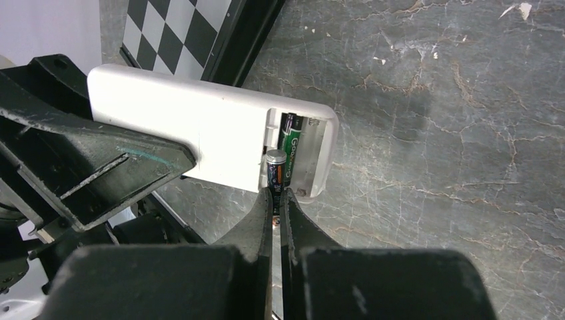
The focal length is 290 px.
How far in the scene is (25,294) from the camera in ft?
1.01

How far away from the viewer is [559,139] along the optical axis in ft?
0.47

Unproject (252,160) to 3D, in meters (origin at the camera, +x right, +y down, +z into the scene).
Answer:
(-0.015, 0.000, 0.149)

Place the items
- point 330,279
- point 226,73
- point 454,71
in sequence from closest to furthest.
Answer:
point 330,279 → point 454,71 → point 226,73

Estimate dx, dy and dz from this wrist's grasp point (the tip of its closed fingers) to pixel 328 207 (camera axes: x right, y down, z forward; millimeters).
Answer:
(42, 22, 96)

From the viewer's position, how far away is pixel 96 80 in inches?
5.76

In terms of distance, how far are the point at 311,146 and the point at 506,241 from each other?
132 millimetres

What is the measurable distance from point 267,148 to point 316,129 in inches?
1.03

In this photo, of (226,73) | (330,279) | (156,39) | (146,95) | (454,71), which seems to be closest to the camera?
(330,279)

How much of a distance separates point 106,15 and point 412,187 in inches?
19.01

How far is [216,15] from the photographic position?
226 mm

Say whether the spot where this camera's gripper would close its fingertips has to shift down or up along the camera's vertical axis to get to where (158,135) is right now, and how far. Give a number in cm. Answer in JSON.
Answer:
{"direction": "up", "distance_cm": 3.1}

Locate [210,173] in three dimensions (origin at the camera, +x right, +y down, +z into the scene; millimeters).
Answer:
(-38, 7, 157)

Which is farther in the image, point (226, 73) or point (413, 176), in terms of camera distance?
point (226, 73)

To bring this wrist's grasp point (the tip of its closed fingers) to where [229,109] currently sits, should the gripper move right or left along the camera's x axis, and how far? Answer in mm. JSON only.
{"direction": "left", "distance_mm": 23}

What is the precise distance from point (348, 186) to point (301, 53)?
4.39 inches

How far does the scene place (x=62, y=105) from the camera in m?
0.18

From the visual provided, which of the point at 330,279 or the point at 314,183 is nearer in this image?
the point at 330,279

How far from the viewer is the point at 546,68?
14.2 centimetres

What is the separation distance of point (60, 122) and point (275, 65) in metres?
0.16

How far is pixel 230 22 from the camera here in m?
0.22

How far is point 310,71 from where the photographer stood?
0.745 feet

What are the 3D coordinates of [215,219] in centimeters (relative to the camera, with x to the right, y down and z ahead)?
(-8.2, 7.3, 36.2)

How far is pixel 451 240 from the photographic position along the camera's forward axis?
188 millimetres

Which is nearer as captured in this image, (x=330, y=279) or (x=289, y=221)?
(x=330, y=279)

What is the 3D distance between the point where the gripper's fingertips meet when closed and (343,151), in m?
0.09

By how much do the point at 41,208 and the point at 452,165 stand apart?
0.801ft
